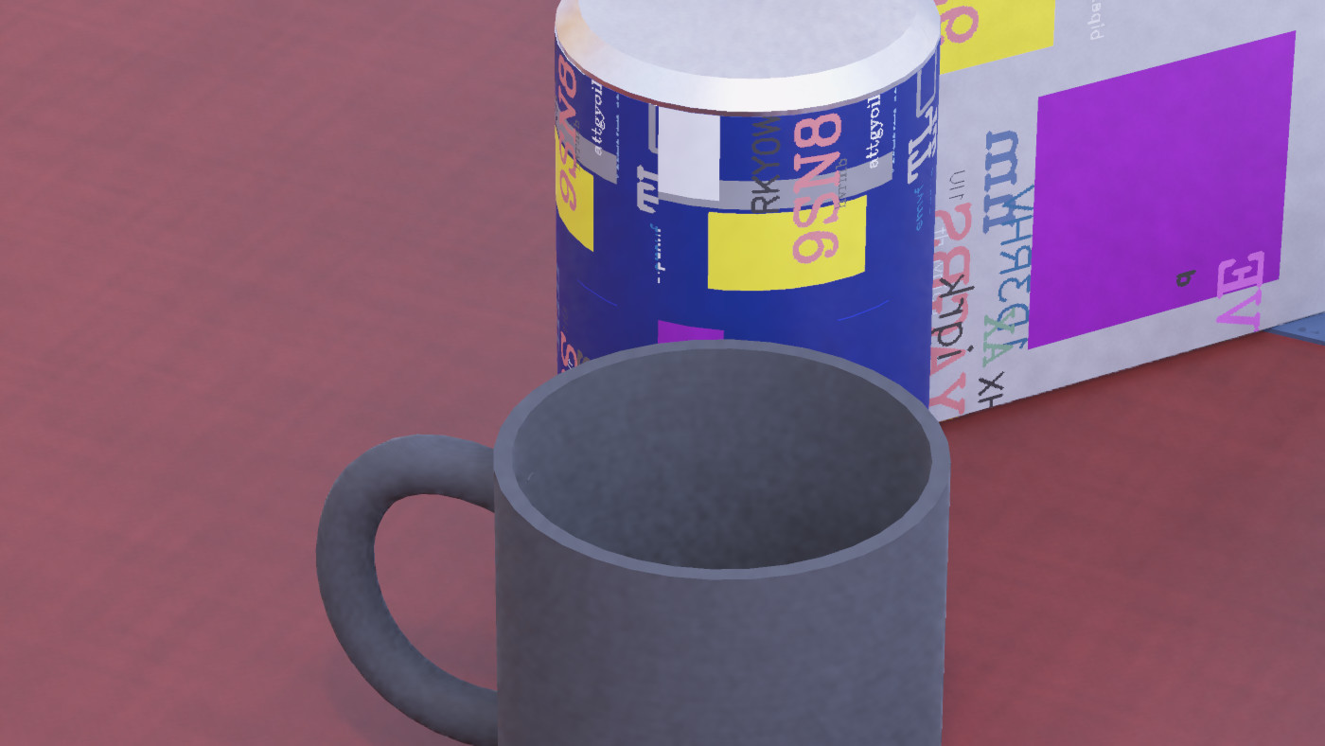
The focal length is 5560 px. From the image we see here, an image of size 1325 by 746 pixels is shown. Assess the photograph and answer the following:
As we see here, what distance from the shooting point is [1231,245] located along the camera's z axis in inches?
42.42

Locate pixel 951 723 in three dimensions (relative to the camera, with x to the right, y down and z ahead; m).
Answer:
(0.051, 0.062, 0.978)

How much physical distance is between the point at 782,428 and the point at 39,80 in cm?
30.3

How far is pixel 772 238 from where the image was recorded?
0.936m

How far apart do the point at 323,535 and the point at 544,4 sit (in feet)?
0.996

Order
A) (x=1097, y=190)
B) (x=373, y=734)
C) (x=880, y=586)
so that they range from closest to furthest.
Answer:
(x=880, y=586) < (x=373, y=734) < (x=1097, y=190)

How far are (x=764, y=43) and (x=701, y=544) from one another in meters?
0.086

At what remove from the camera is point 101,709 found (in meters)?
0.981

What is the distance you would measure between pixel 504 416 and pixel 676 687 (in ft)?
0.647

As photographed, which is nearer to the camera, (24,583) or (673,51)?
(673,51)

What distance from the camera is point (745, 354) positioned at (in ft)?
3.039

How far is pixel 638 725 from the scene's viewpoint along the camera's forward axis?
0.883m

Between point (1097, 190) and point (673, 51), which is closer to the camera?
point (673, 51)

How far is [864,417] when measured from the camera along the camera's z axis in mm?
922

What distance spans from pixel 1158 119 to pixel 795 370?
154 millimetres

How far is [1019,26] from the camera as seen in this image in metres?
1.026

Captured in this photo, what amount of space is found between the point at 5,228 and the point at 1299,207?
262 mm

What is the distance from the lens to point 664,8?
94.7 cm

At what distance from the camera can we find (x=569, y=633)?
0.882m

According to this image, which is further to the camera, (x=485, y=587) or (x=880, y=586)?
(x=485, y=587)

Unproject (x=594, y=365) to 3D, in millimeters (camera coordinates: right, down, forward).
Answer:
(-11, -1, 921)

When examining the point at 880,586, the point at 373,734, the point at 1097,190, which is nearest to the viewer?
the point at 880,586

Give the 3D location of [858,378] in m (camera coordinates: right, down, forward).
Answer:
(0.032, 0.001, 0.919)
